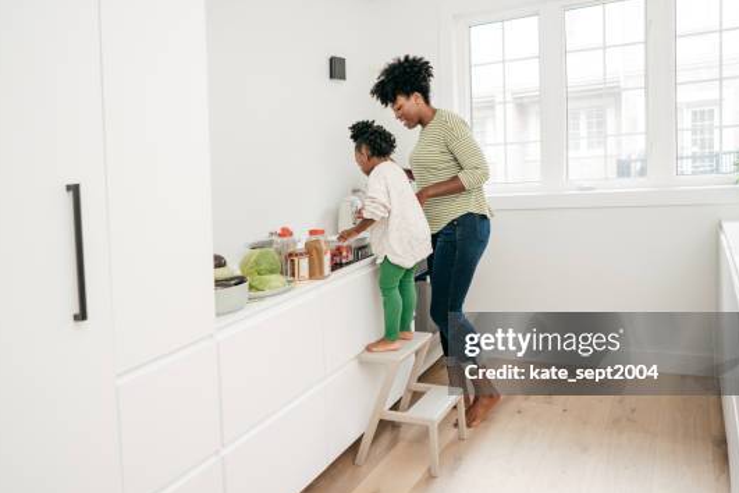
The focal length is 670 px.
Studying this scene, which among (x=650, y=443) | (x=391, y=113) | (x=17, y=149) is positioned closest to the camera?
(x=17, y=149)

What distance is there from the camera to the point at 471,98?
12.9 feet

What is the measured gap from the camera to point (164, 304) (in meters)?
1.63

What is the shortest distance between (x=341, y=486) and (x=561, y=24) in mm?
2639

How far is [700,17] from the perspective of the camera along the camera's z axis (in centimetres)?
333

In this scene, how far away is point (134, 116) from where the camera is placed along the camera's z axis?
59.8 inches

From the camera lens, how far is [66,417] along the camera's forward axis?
1339 mm

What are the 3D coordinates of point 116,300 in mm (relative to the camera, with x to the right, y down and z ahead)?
(-559, 118, 1477)

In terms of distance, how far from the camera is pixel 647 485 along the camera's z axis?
2.32 metres

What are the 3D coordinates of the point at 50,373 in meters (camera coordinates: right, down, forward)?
(-0.62, 0.25, 1.31)

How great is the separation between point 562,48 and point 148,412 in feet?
9.70

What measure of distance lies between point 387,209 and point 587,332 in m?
1.82

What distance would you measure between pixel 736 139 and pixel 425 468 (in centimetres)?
226

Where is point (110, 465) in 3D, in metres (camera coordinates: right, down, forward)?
(-0.56, 0.48, 1.45)

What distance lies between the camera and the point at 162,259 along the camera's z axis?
1.62 meters

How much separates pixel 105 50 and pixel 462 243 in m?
1.75

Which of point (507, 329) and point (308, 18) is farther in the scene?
point (507, 329)

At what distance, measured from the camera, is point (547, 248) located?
367 cm

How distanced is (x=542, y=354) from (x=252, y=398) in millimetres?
2357

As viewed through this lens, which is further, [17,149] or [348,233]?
[348,233]

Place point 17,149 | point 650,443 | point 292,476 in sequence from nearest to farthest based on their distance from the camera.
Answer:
point 17,149 → point 292,476 → point 650,443

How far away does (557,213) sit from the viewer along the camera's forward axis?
3.62 meters

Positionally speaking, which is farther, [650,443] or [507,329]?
[507,329]
